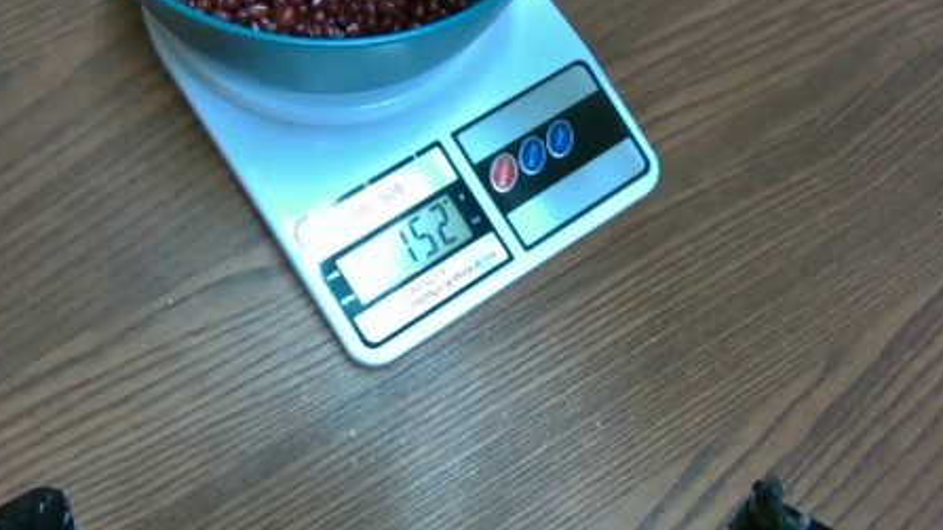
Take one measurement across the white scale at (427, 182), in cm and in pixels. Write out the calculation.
True size ~ 15.0 cm
Opposite edges: (252, 199), (555, 6)
Size in pixels = sqrt((555 - 252)**2 + (199 - 6)**2) = 359 px
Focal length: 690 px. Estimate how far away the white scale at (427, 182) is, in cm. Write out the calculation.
Distance = focal length * true size / size in pixels = 690 * 15.0 / 359 = 28.8 cm
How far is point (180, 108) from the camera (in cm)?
28.6
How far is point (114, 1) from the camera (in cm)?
29.5
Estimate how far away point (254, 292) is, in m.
0.271
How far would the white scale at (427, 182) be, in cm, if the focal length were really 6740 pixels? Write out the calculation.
Distance = focal length * true size / size in pixels = 6740 * 15.0 / 359 = 281.6 cm
